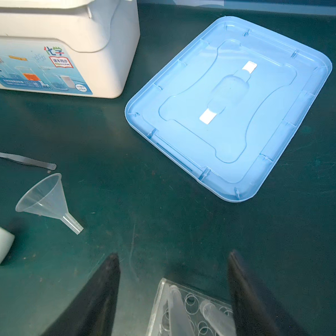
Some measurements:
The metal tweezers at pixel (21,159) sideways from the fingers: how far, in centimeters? 23.8 cm left
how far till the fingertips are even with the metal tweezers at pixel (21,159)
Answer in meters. ~0.210 m
